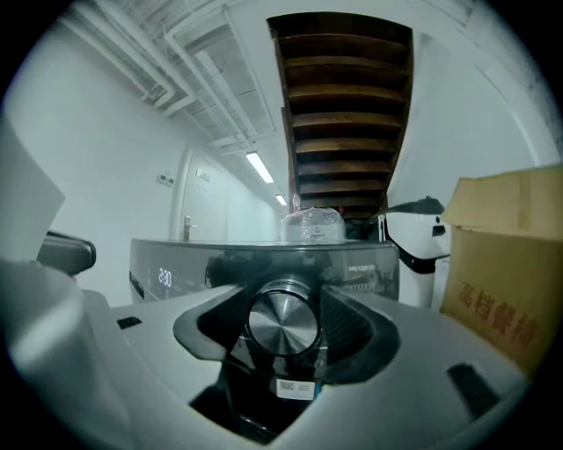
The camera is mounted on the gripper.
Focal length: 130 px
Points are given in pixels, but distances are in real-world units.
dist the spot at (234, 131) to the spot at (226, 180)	0.93 metres.
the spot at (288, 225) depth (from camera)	1.04 metres.
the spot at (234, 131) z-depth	1.65 metres.
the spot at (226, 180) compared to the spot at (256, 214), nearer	The spot at (226, 180).
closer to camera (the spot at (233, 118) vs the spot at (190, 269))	The spot at (190, 269).
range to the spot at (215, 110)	1.31 metres.
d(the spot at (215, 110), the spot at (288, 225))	1.75 metres.
